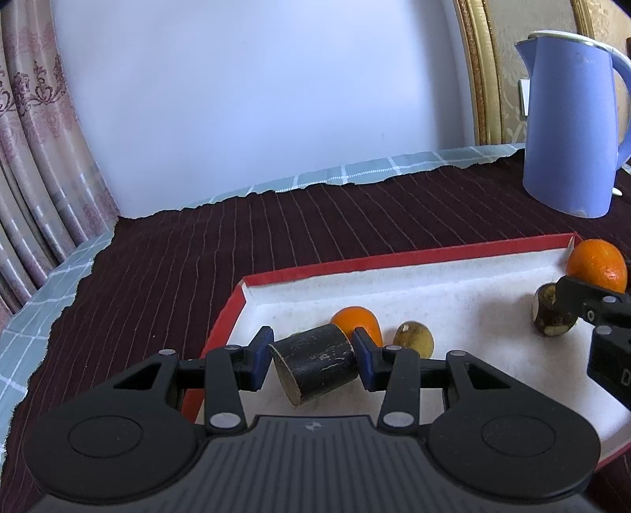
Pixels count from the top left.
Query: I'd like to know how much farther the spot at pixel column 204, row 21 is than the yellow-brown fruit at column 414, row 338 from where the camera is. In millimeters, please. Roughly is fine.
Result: 380
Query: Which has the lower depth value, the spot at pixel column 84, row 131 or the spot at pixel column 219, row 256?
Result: spot at pixel column 219, row 256
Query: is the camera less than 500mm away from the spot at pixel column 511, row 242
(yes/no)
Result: yes
